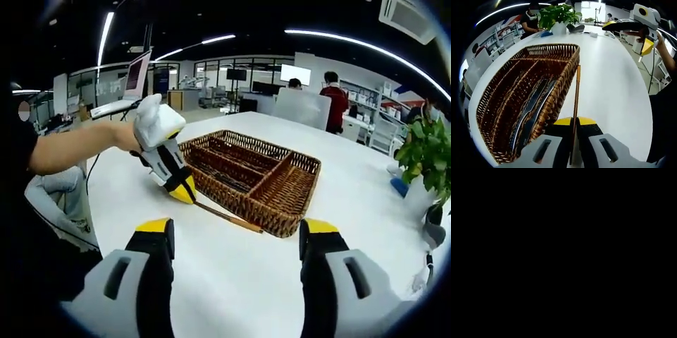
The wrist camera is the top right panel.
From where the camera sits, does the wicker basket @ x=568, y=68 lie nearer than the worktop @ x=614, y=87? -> yes
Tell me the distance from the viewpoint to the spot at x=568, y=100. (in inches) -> 5.7 inches
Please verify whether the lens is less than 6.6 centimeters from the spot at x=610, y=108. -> no
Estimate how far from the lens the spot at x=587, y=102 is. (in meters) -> 0.141 meters
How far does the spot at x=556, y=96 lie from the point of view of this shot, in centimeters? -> 10.4 centimeters
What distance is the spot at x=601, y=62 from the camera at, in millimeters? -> 225 millimeters
